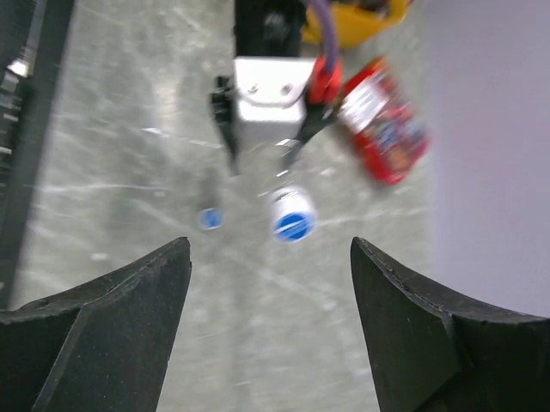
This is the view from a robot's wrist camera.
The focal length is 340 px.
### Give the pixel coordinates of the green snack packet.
I can't spot any green snack packet.

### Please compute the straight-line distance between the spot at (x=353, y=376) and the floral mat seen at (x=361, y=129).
I can't see the floral mat here.

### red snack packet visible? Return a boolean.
True

